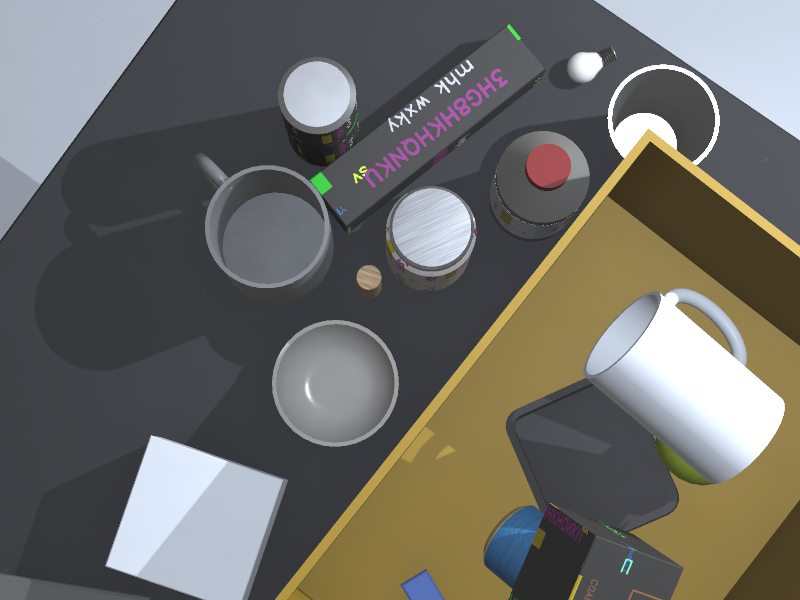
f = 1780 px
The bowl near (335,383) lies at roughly four feet from the camera.
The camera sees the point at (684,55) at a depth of seven feet.
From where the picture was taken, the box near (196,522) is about four feet away.
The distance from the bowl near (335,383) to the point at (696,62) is three feet.
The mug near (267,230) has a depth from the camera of four feet.
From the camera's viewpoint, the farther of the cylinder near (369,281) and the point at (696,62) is the point at (696,62).
